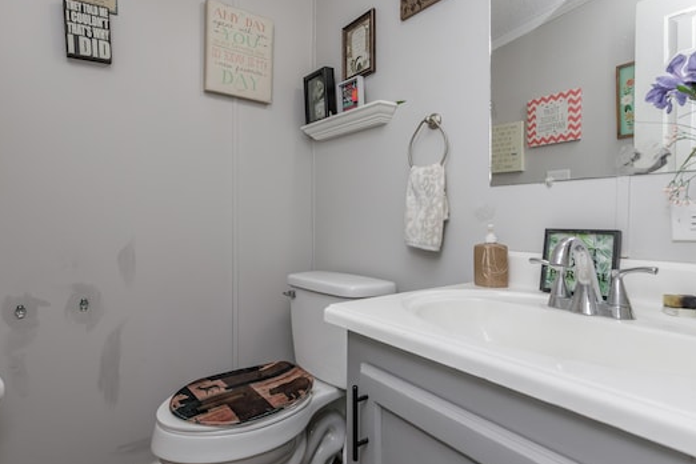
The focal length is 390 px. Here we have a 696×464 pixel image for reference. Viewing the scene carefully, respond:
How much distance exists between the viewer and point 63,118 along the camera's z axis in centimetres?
125

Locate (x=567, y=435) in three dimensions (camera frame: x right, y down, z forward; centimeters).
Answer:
(26, 24, 48)

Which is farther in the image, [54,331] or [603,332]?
[54,331]

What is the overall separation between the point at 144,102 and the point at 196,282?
0.73 meters

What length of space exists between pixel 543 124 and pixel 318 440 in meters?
1.24

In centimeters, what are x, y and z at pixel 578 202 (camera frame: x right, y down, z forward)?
(55, -7, 95)

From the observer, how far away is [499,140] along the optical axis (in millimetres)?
1091

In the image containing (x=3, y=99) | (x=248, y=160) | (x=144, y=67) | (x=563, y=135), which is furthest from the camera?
(x=248, y=160)

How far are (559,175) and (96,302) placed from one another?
59.6 inches

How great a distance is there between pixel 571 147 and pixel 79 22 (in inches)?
61.3

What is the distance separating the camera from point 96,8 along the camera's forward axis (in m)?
1.26

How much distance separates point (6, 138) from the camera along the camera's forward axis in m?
1.16

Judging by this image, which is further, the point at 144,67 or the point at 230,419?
the point at 144,67

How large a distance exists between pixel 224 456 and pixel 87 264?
0.81 metres

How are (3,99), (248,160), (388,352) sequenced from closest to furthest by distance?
(388,352), (3,99), (248,160)

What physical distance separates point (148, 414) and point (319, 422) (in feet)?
2.13

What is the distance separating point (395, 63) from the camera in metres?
1.40

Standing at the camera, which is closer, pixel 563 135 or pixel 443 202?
pixel 563 135

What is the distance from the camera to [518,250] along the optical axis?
41.8 inches

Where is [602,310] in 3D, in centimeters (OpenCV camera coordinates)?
(49, 15, 79)

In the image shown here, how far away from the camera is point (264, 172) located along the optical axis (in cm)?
171

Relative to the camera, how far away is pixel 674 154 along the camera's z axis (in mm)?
810

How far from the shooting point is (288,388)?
1260 millimetres
